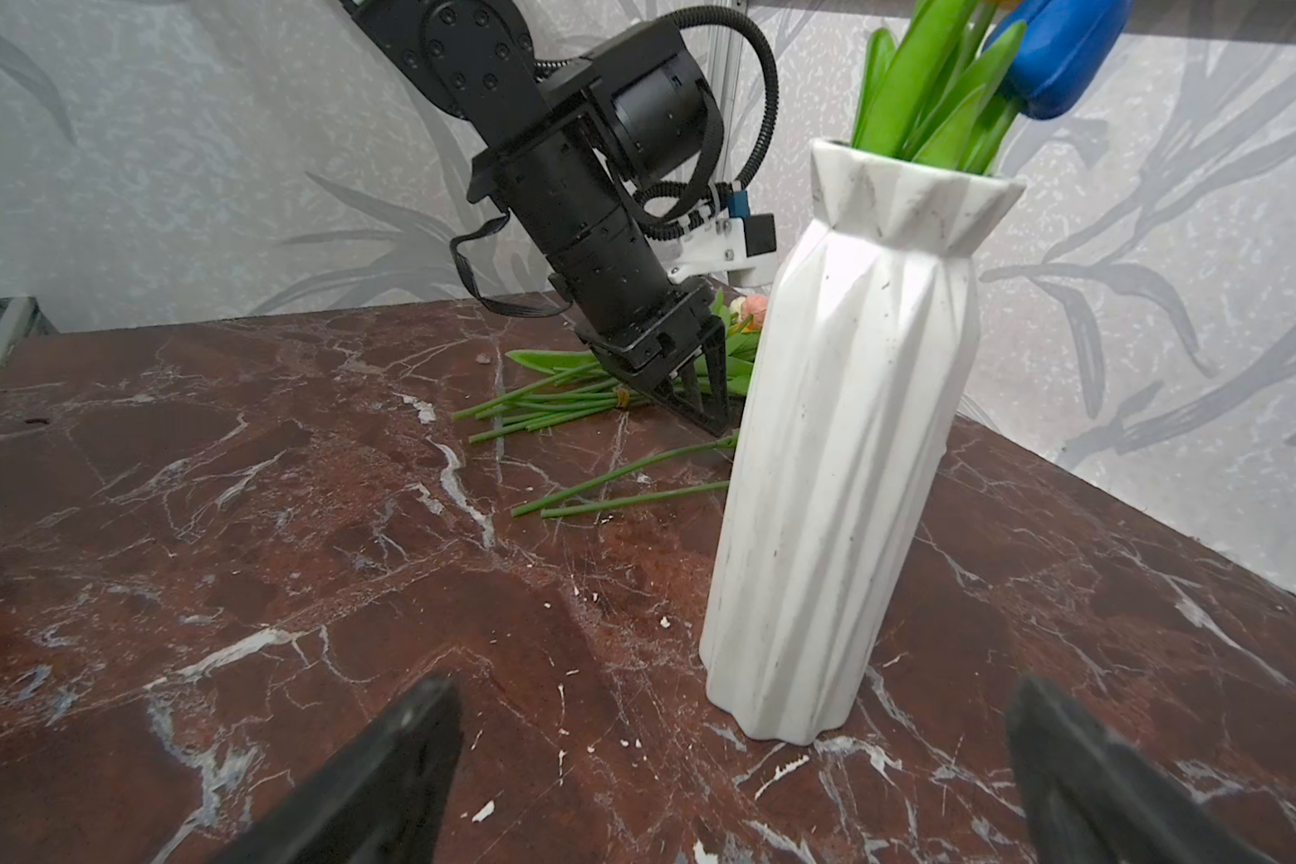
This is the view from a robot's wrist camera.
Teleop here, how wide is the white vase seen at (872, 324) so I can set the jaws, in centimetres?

approximately 7.4 cm

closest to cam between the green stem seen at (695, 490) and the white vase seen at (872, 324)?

the white vase

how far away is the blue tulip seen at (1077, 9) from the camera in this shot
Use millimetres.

approximately 165 mm

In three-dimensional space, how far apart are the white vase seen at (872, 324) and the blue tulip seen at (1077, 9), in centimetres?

approximately 10.3 cm

